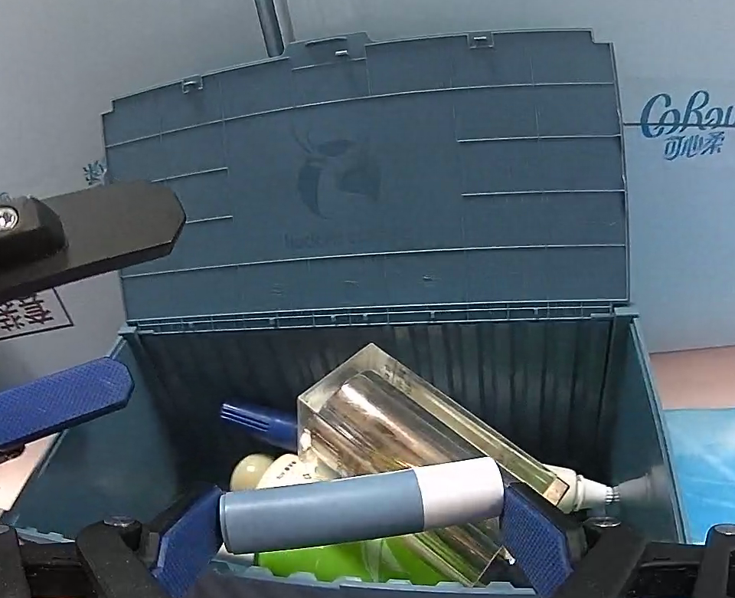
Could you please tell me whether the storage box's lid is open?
Yes, the lid of the storage box is open.
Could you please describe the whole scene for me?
A blue-grey plastic box stands with its lid raised, holding a clear package, something bright green and a few other items. In front of it, a blue-and-white cylinder sits between two blue-padded gripper fingers, and another gripper reaches in from the left. Pale printed panels can be seen in the background.
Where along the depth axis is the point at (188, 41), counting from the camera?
24 centimeters
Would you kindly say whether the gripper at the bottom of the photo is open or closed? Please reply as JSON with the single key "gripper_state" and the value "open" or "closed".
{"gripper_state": "open"}
